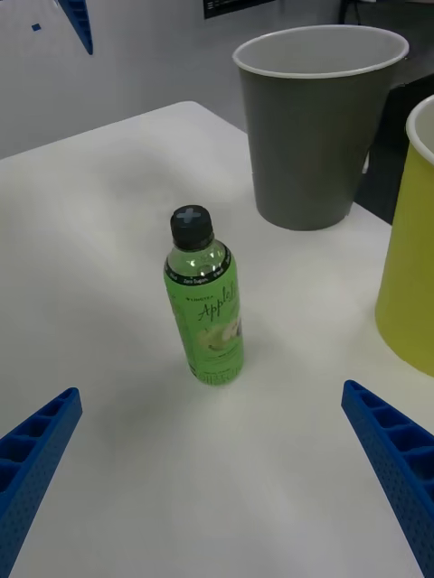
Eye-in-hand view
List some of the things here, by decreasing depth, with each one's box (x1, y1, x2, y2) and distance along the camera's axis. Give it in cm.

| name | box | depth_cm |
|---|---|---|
| gray cup | [233, 25, 409, 230] | 39.4 |
| yellow cup | [375, 96, 434, 376] | 35.8 |
| green juice bottle | [165, 205, 243, 386] | 27.8 |

